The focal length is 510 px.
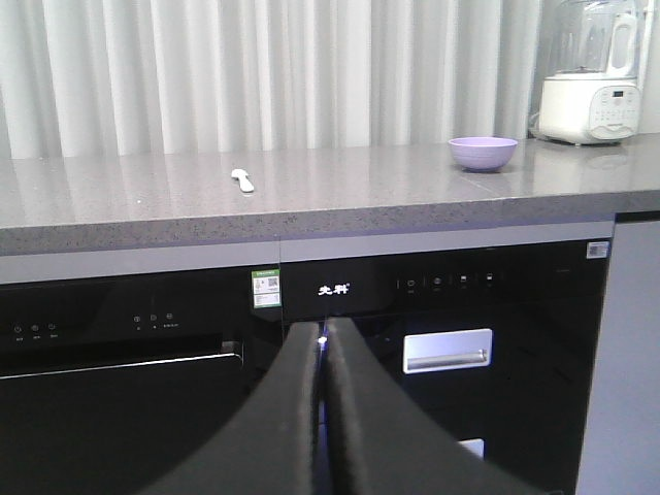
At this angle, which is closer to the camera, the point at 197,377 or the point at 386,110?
the point at 197,377

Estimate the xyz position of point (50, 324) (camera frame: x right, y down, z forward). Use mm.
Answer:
(-409, 151, 781)

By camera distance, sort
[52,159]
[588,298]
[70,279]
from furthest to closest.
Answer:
1. [52,159]
2. [588,298]
3. [70,279]

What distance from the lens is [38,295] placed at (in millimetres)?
765

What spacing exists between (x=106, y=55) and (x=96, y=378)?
83.9 cm

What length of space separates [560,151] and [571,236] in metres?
0.444

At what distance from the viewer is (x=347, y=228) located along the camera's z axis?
0.801m

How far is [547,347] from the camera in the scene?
94.4 centimetres

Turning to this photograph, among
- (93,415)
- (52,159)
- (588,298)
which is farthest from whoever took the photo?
(52,159)

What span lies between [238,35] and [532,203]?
0.861 m

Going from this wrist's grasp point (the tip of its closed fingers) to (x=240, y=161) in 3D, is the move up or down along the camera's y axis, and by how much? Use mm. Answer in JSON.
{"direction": "up", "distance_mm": 181}

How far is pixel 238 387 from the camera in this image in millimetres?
862

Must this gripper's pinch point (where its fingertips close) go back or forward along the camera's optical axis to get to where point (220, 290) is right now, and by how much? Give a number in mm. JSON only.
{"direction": "forward", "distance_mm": 692}

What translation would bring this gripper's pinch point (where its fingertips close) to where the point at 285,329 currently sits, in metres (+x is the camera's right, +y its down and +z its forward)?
(-0.058, 0.144, 0.730)

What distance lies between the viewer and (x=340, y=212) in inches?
31.21

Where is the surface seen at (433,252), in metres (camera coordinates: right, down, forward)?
(0.190, 0.045, 0.852)

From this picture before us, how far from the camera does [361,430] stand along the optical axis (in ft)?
0.242

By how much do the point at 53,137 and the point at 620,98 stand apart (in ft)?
4.716

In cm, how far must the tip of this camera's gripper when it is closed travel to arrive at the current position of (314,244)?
69.2

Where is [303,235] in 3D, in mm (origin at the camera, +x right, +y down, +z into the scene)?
(-25, 17, 802)

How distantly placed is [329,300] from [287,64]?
0.761 meters

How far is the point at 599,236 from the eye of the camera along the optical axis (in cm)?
89.1

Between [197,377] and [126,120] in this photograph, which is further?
[126,120]

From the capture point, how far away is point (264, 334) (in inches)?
33.35

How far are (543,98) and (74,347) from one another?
4.138 ft

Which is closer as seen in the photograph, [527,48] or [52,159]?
[52,159]

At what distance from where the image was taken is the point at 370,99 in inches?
54.63
